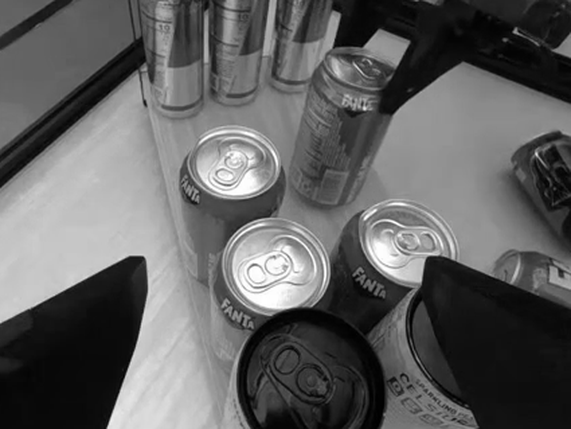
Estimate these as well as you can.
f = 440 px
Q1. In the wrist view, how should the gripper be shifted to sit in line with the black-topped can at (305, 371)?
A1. Right by 1.3 cm / down by 5.7 cm.

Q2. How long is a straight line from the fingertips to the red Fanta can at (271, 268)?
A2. 10.8 cm.

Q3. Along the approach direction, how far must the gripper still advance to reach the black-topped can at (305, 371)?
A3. 3.0 cm.

